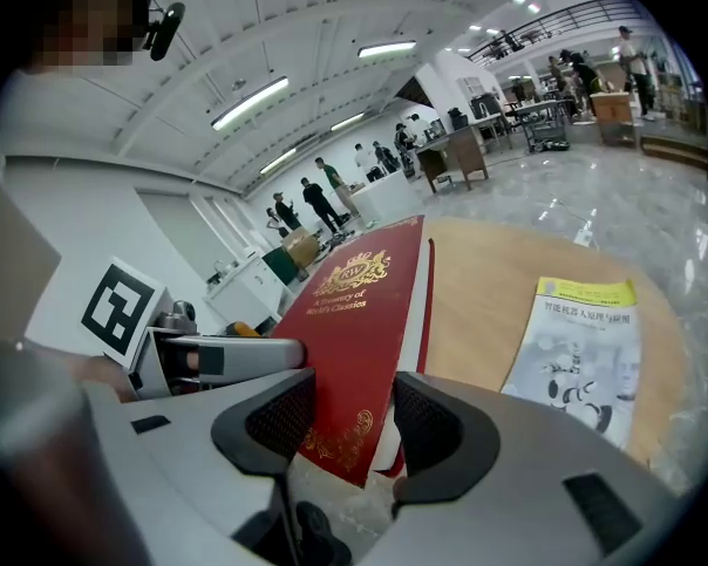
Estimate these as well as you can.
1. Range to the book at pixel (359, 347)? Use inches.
4.7 inches.
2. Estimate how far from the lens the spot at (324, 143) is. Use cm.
416.3 centimetres.
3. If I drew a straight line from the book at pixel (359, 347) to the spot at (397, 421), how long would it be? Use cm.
5.3 centimetres.
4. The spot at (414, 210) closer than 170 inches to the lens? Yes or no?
Yes.
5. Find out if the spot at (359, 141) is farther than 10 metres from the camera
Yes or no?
No.
